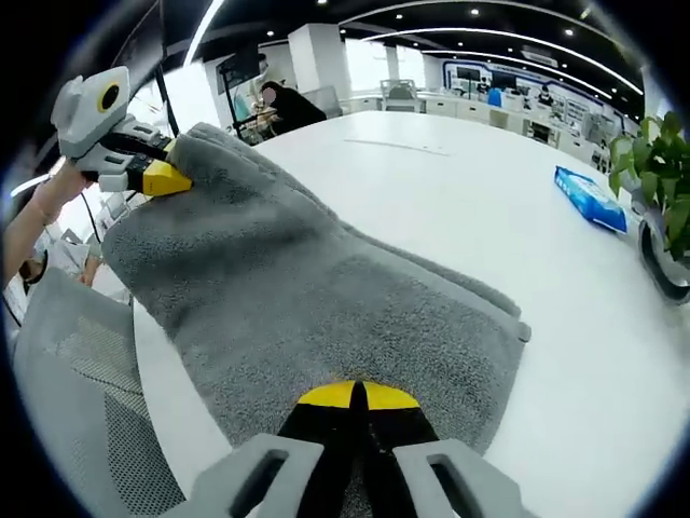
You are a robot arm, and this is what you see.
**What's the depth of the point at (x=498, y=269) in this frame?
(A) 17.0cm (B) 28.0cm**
(A) 17.0cm

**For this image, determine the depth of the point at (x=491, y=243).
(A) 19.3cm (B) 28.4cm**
(A) 19.3cm

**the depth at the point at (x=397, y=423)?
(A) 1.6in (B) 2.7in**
(B) 2.7in

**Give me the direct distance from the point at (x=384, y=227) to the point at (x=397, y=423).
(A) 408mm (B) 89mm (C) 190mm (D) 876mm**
(C) 190mm

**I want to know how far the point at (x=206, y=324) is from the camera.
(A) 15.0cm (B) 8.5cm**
(A) 15.0cm

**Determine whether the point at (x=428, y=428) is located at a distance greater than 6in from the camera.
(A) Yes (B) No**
(B) No

